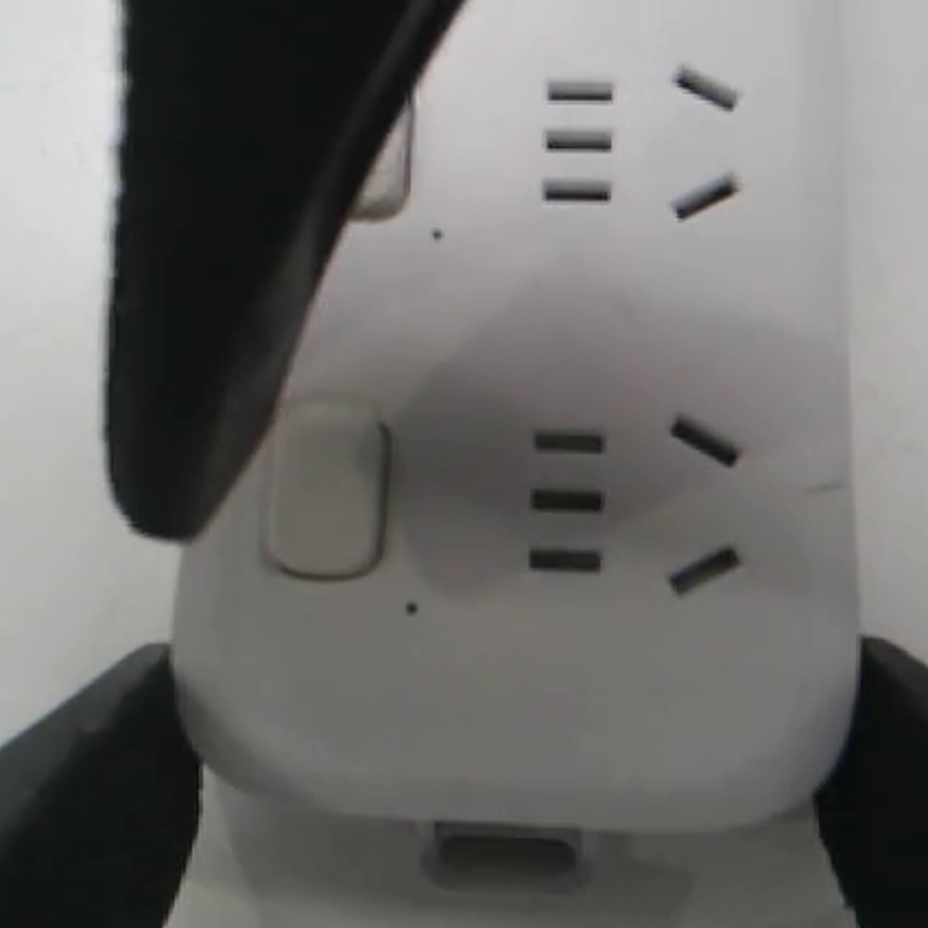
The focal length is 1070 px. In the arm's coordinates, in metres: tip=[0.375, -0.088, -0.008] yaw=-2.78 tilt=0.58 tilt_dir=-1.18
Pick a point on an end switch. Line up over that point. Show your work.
End switch: at (326, 492)
Spot straight below the gripper: (517, 762)
Error right in the picture ~ -0.019 m
Error up in the picture ~ 0.026 m
Picture right, in the arm's axes = (cos(yaw), sin(yaw)) = (cos(-2.78), sin(-2.78)) = (-0.935, -0.354)
Picture up, in the arm's axes = (-sin(yaw), cos(yaw)) = (0.354, -0.935)
Move = error right * picture right + error up * picture up = -0.019 * (-0.935, -0.354) + 0.026 * (0.354, -0.935) = (0.027, -0.018) m
Target = tip + move = (0.375, -0.088) + (0.027, -0.018) = (0.402, -0.106) m
Length of the move = sqrt(0.027**2 + (-0.018)**2) = 0.032 m
Lined up before moving (within 0.02 m)? 0.032 >= 0.02, so no
